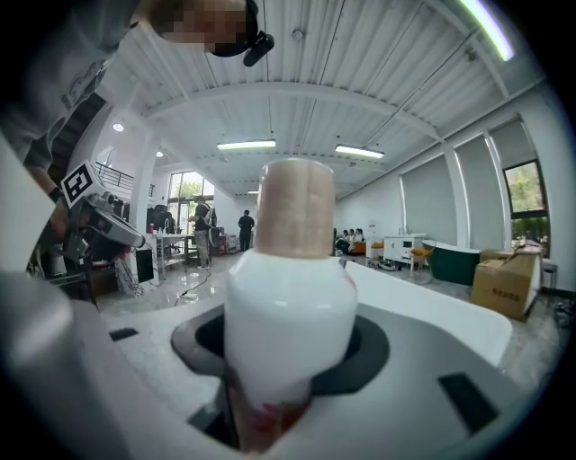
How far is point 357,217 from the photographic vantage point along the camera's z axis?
5013mm

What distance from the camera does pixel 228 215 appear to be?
5.328 metres

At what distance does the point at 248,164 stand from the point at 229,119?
5.459ft

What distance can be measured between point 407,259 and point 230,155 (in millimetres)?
4849

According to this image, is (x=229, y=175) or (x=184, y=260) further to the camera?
(x=229, y=175)

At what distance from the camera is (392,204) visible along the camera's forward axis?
3.273m

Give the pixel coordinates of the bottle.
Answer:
(288, 306)

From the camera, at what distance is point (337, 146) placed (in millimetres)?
2284

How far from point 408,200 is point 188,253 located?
226.38 inches

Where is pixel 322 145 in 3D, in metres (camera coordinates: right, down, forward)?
(0.854, -1.870, 2.694)

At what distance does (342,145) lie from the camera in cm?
225.7

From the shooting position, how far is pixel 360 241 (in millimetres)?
4581

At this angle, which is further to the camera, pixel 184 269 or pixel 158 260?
pixel 184 269

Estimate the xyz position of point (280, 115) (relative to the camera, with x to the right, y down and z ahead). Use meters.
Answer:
(-0.067, -1.926, 1.913)

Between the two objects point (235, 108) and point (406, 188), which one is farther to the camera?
point (406, 188)

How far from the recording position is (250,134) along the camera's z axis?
7.762 ft

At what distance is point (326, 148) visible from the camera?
111.06 inches

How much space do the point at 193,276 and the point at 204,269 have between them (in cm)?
55.9
